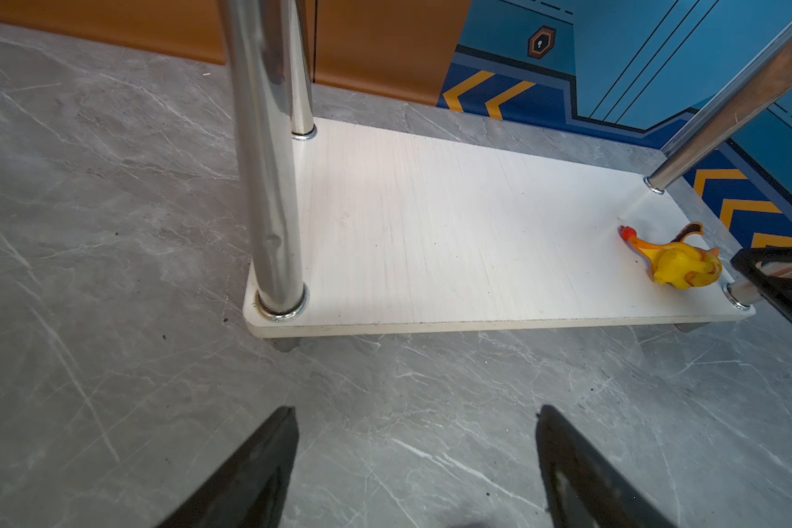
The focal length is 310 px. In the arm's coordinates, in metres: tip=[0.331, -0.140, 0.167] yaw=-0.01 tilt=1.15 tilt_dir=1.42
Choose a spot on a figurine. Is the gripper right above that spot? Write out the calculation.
Figurine: at (674, 258)
Spot straight below the gripper: (346, 470)
Gap right in the image ≈ 0.278 m
Gap up in the image ≈ 0.153 m
Image right, in the arm's axes = (cos(yaw), sin(yaw)) = (cos(-0.01), sin(-0.01)) = (1.000, -0.010)
Image up, in the arm's axes = (-sin(yaw), cos(yaw)) = (0.010, 1.000)
Move = gap right × image right + gap up × image up = 0.278 × (1.000, -0.010) + 0.153 × (0.010, 1.000) = (0.280, 0.150) m
Target = tip + move = (0.331, -0.140) + (0.280, 0.150) = (0.611, 0.010) m
Distance to move = √(0.280² + 0.150²) = 0.318 m
Lined up (within 0.02 m)? 0.318 ≥ 0.02, so no
